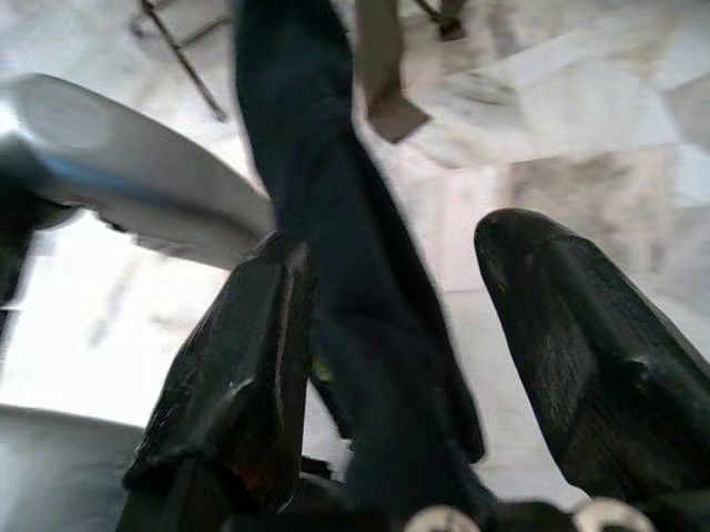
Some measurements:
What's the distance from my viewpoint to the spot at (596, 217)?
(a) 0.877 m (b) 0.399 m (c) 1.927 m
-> (a) 0.877 m
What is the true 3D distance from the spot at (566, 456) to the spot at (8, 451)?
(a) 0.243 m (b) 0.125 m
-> (a) 0.243 m
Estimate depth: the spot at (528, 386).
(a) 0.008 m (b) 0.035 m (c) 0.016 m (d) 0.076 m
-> (d) 0.076 m
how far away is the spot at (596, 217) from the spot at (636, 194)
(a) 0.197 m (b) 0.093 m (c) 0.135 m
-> (b) 0.093 m
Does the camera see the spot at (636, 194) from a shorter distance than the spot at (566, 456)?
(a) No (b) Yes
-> (a) No
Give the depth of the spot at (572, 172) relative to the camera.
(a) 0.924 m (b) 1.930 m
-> (a) 0.924 m
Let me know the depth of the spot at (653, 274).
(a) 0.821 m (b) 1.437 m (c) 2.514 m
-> (a) 0.821 m
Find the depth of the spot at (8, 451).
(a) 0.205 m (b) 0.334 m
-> (a) 0.205 m
